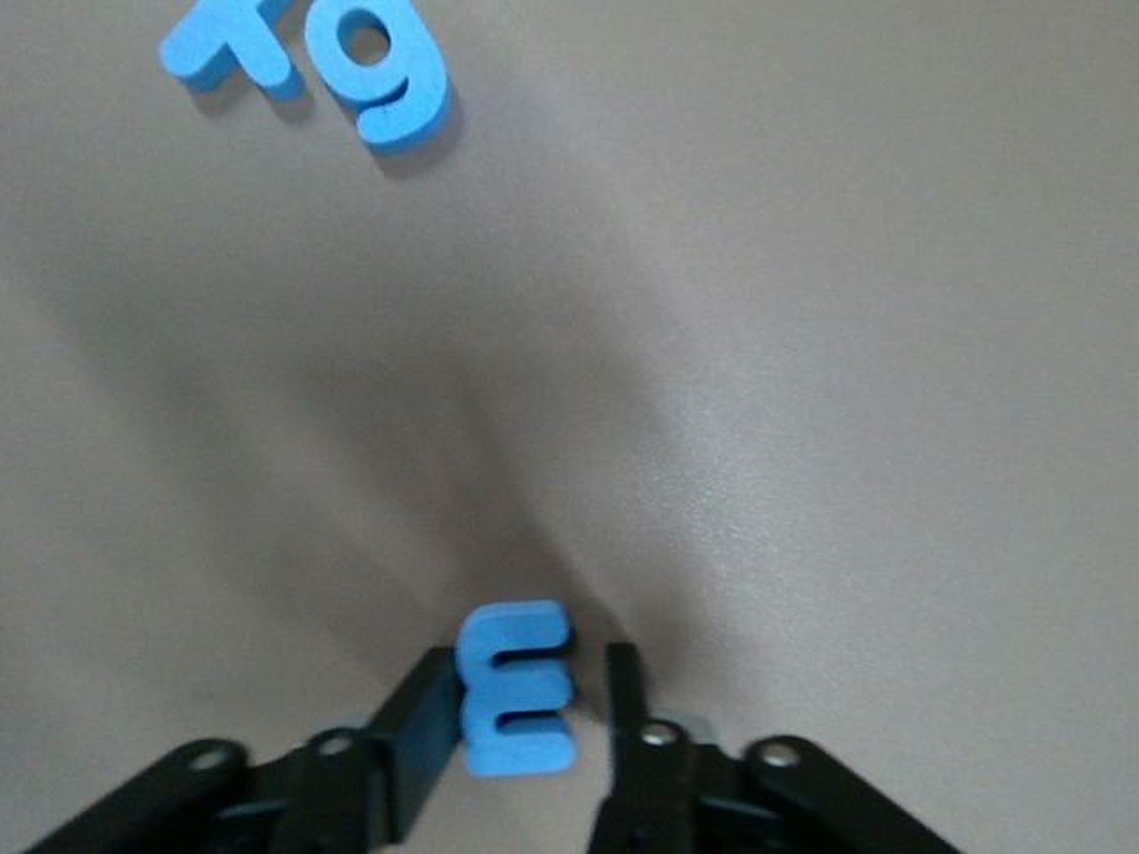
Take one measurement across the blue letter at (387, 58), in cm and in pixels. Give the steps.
Actual size: about 2.3 cm
Edge pixels: (335, 93), (428, 31)
Apparent size = sqrt((428 - 335)^2 + (93 - 31)^2) = 112 px
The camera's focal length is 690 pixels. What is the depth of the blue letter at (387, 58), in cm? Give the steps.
Distance from the camera = focal length * actual size / apparent size = 690 * 2.3 / 112 = 14.2 cm
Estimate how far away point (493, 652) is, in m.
0.15
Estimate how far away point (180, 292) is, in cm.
14.7
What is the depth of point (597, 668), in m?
0.16
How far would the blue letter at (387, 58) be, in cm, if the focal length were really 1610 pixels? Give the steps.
Distance from the camera = focal length * actual size / apparent size = 1610 * 2.3 / 112 = 33.1 cm
